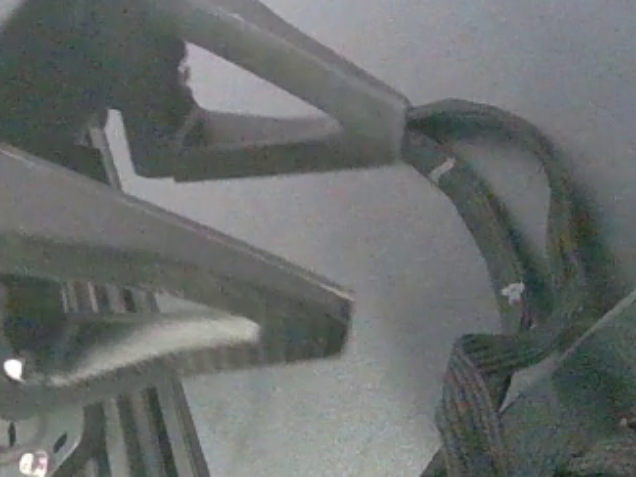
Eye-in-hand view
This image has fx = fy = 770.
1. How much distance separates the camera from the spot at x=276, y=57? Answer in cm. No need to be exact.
17 cm
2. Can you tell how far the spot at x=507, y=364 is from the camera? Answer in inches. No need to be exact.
6 in
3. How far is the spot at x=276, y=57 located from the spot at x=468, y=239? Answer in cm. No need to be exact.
9 cm
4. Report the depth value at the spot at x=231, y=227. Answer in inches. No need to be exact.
12 in
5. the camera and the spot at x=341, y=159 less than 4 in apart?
no
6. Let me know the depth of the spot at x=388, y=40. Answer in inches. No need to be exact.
11 in
